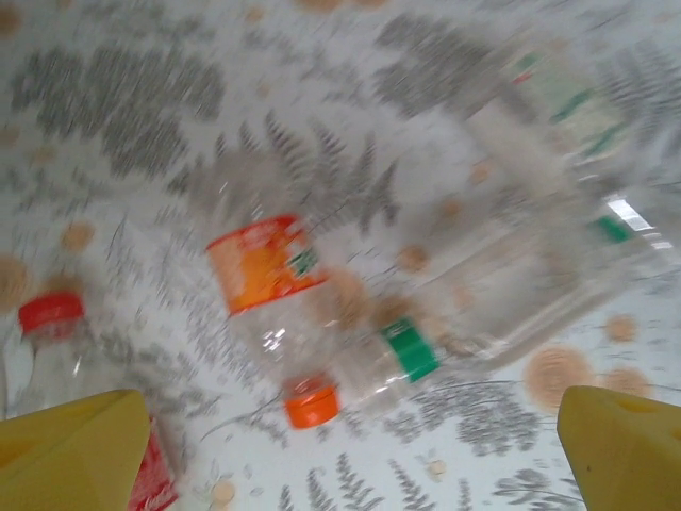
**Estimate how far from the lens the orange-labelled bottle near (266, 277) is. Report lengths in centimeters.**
Looks like 21.3 cm.

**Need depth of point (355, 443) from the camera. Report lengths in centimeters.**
Maybe 24.5 cm.

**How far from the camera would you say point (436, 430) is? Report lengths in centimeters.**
Maybe 24.7 cm.

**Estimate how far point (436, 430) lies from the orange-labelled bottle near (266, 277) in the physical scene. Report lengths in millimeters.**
About 137 mm apart.

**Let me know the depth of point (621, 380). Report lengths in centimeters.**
25.4 cm from the camera.

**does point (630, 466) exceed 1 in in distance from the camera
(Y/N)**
Y

